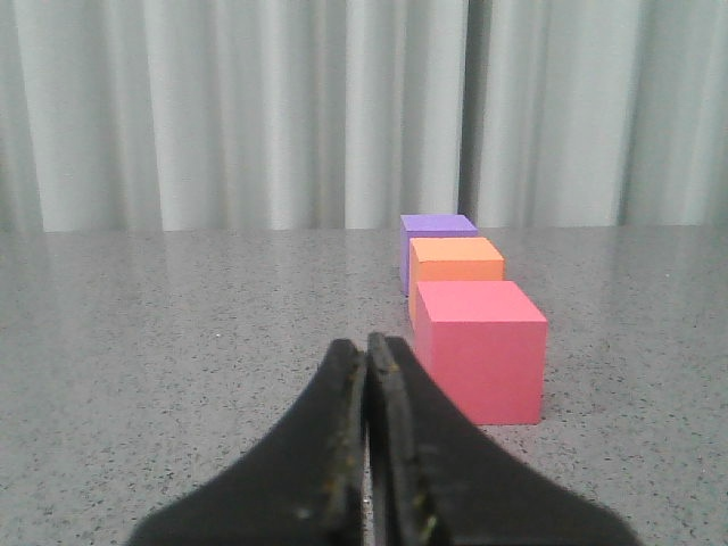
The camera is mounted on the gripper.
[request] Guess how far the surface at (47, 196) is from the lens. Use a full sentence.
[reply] In camera coordinates, the surface at (47, 196) has a depth of 68.1 centimetres.
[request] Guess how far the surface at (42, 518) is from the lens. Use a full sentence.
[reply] In camera coordinates, the surface at (42, 518) has a depth of 23.7 centimetres.
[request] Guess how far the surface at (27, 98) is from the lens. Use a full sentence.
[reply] In camera coordinates, the surface at (27, 98) has a depth of 64.8 centimetres.
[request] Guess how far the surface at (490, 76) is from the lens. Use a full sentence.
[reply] In camera coordinates, the surface at (490, 76) has a depth of 68.6 centimetres.
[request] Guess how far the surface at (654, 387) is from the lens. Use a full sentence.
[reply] In camera coordinates, the surface at (654, 387) has a depth of 34.1 centimetres.
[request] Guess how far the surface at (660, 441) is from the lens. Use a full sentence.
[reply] In camera coordinates, the surface at (660, 441) has a depth of 29.0 centimetres.
